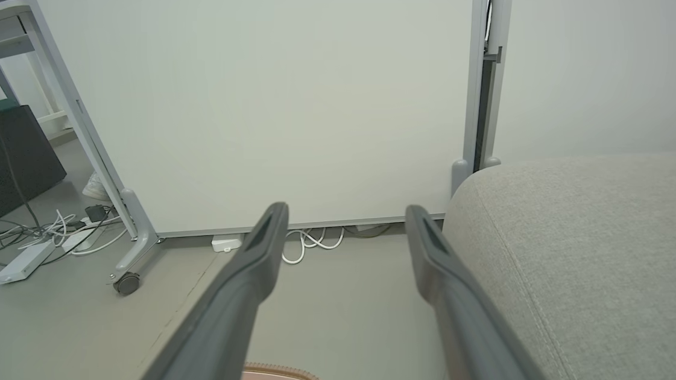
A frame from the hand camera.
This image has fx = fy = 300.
The point at (657,8) sits 21.0 in from the camera.
With the point at (564,22) set to zero depth, the point at (108,250) sits at 18.4 in.
Comparing the point at (488,263) with the point at (121,5), the object at greater depth is the point at (121,5).
In camera coordinates, the point at (442,173) has a depth of 30.1 in.
The point at (69,250) sits 41.7 in from the camera.
The estimated distance from the point at (488,263) to the point at (442,173) is 18.5 in.
The point at (121,5) and the point at (564,22) are 37.0 in apart.
